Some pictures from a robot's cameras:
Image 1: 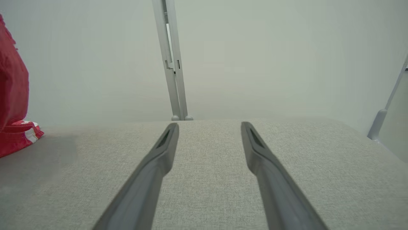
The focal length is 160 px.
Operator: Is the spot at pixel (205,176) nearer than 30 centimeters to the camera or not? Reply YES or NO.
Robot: YES
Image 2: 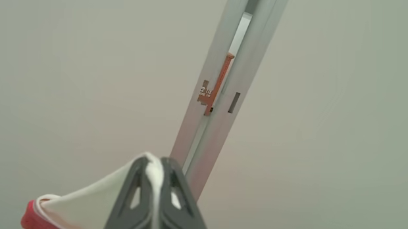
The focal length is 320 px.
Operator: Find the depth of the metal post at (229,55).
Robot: 51.2 centimeters
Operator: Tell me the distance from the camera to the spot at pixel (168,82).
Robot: 49.3 centimeters
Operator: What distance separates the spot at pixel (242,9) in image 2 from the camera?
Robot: 49.6 centimeters
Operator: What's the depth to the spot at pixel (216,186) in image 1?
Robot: 24.3 centimeters
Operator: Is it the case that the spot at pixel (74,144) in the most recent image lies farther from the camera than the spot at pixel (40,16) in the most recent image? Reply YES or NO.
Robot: YES
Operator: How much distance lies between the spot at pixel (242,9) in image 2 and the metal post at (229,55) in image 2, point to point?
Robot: 6.5 centimeters
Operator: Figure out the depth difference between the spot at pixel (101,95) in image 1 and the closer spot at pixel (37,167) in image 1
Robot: 45.3 centimeters
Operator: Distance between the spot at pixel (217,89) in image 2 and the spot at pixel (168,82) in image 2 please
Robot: 7.9 centimeters
